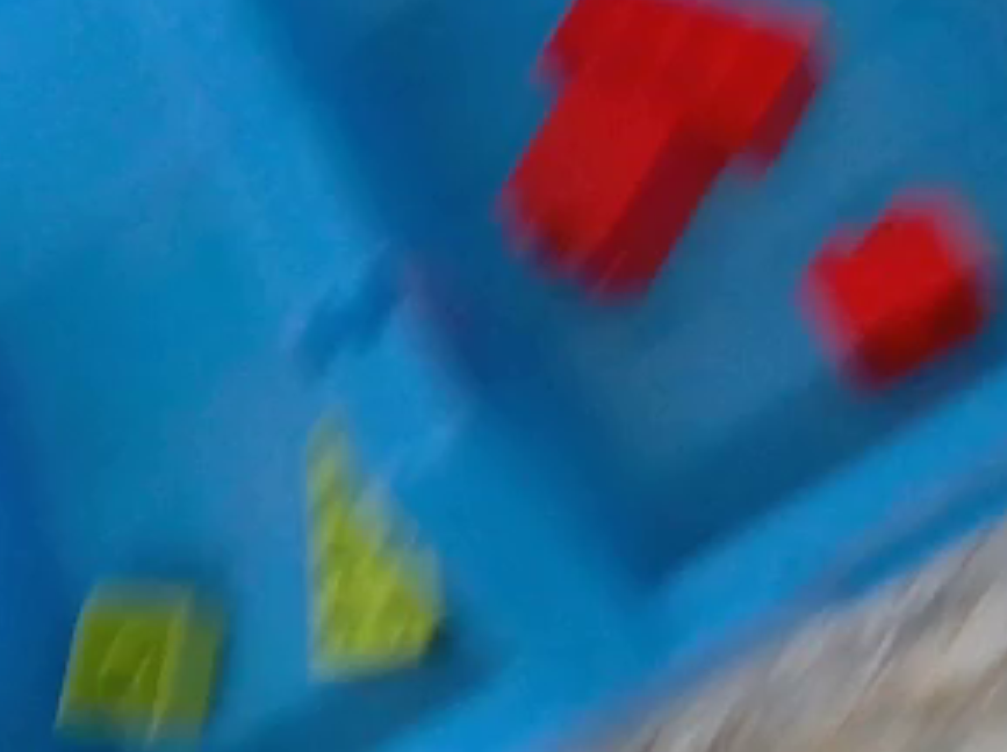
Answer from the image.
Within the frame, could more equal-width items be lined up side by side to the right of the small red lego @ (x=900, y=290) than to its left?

No.

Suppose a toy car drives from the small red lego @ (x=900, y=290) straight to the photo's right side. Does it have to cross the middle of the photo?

No.

